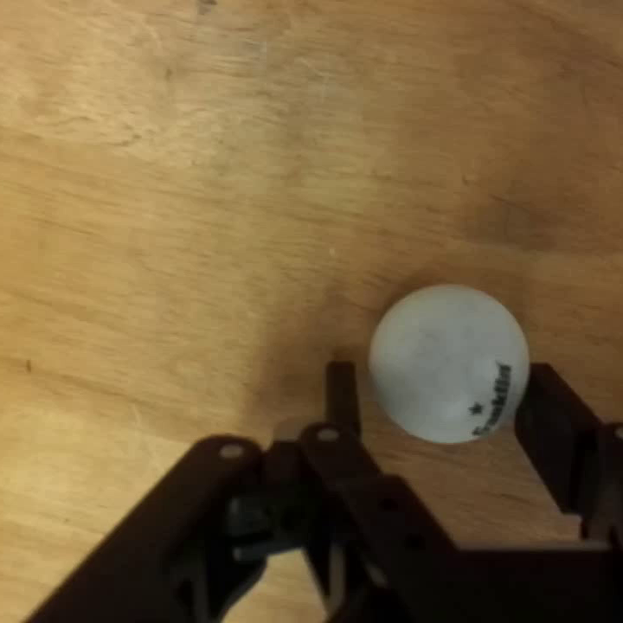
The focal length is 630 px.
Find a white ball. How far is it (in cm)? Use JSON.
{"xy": [450, 351], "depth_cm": 15.3}
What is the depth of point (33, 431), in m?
0.185
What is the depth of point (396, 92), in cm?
17.3
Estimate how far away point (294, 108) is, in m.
0.174
